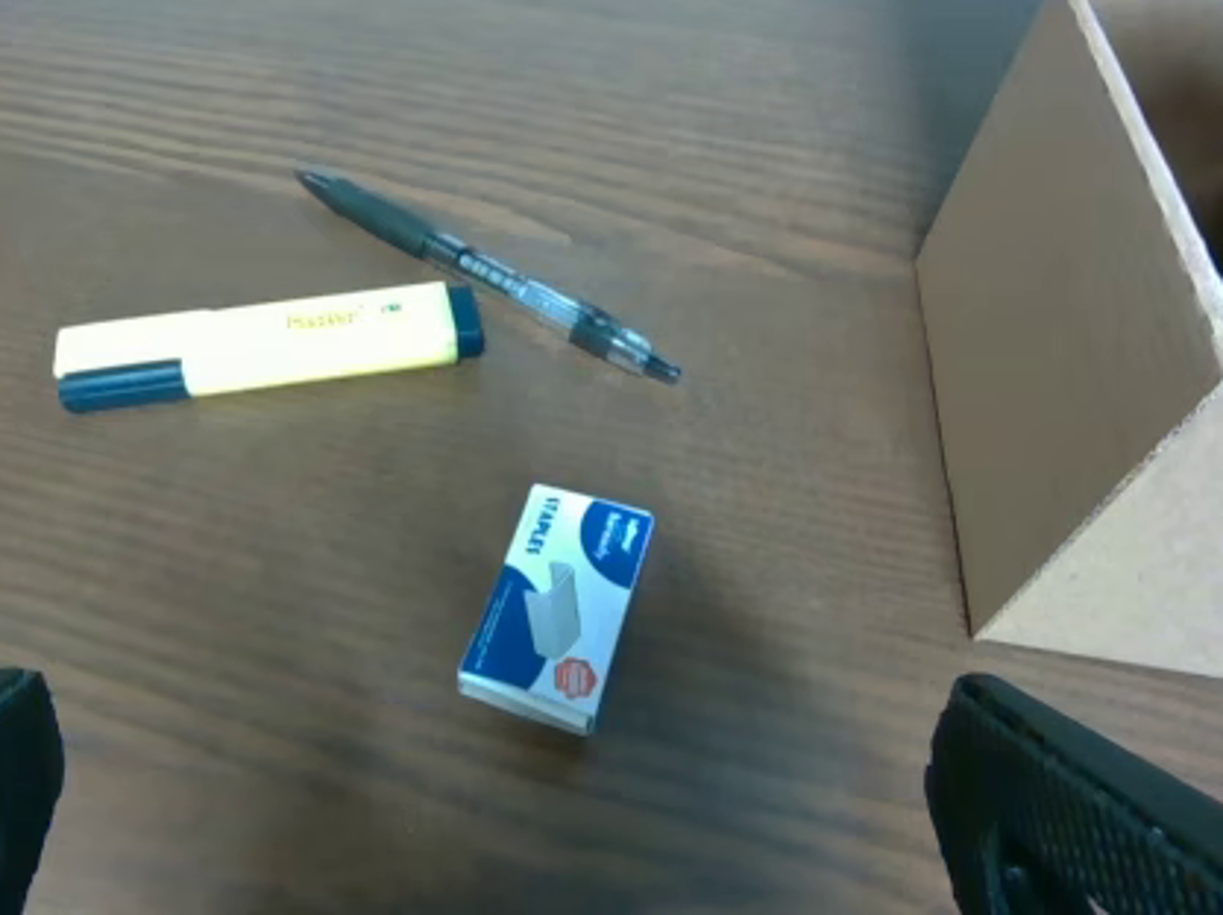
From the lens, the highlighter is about 26.5 centimeters away.
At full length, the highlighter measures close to 11.6 centimeters.
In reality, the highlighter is 2.3 centimeters wide.
